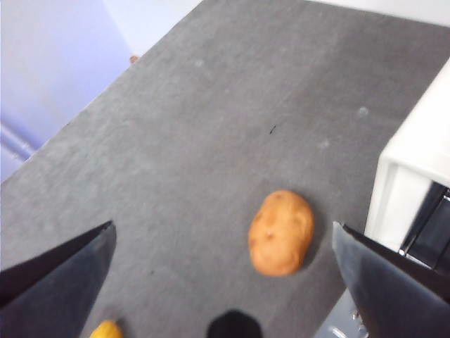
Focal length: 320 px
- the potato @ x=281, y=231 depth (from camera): 0.308m
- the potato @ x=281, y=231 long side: 0.088m
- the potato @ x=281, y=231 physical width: 0.060m
